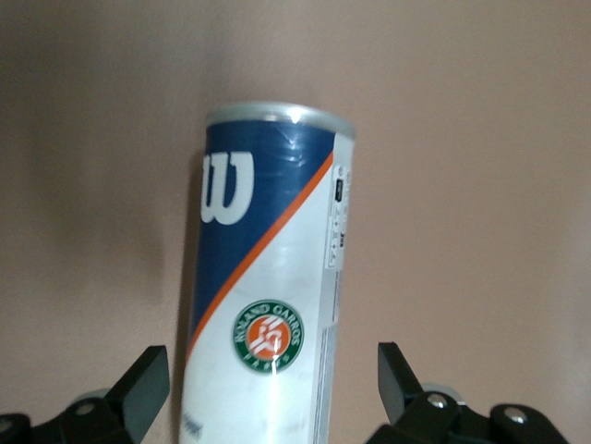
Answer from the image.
**Question:** how much distance between gripper fingers and the can seen at 268,259
A: 4.7 cm
B: 2.7 cm
C: 1.6 cm
**Answer:** A

